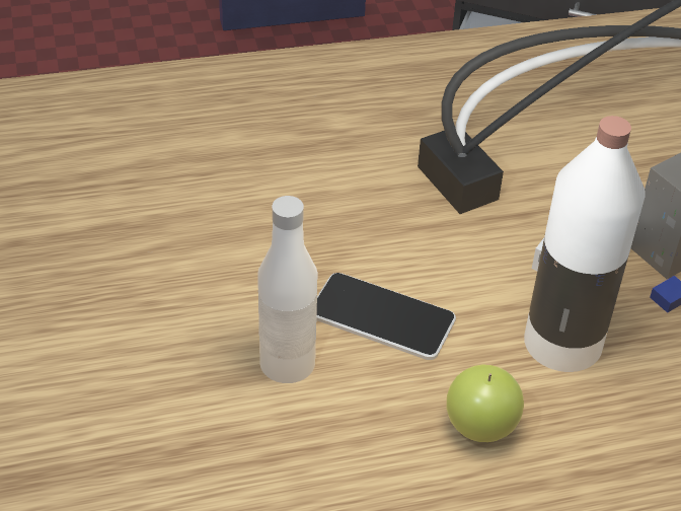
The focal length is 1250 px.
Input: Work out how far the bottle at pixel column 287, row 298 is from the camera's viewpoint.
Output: 1.24 meters.
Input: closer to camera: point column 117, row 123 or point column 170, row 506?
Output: Point column 170, row 506.
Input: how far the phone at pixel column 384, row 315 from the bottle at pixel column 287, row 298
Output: 0.19 meters.
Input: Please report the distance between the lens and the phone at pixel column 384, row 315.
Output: 1.40 meters.
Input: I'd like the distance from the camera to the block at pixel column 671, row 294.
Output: 1.42 meters.
